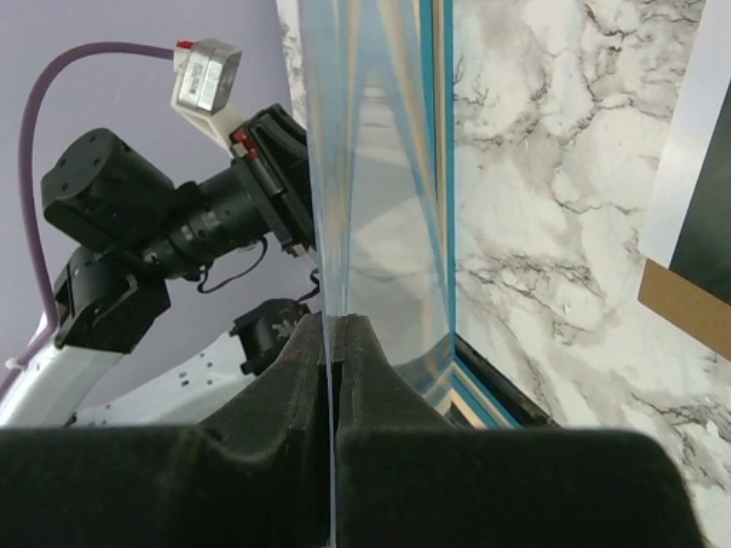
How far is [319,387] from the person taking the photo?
0.094m

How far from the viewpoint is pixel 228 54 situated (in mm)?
341

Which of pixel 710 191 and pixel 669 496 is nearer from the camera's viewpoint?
pixel 669 496

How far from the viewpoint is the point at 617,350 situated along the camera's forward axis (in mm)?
289

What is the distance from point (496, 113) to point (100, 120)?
56.6 centimetres

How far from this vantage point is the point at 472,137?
1.177ft

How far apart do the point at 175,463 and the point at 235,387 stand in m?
0.541

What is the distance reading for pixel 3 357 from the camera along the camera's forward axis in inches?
30.10

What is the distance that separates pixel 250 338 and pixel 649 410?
15.13 inches

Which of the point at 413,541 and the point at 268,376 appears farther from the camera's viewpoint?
the point at 268,376

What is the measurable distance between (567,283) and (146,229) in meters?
0.274

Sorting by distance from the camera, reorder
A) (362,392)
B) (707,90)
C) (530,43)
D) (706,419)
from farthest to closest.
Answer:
(530,43) → (706,419) → (707,90) → (362,392)

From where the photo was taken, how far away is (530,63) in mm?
288

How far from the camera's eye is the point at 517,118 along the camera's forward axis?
1.019 ft

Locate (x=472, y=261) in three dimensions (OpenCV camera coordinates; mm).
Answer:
(77, -9, 404)

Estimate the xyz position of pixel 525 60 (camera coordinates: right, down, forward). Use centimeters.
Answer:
(8.4, -11.3, 29.0)

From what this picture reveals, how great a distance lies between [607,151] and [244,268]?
0.673 m

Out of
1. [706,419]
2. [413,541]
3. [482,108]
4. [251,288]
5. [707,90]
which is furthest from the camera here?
[251,288]

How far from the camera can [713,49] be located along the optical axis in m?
0.192

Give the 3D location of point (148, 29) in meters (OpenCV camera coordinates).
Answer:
(-0.270, -0.306, 0.680)

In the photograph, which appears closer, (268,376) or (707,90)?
(268,376)

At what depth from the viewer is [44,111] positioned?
0.671 m

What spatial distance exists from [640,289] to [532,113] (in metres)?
0.109
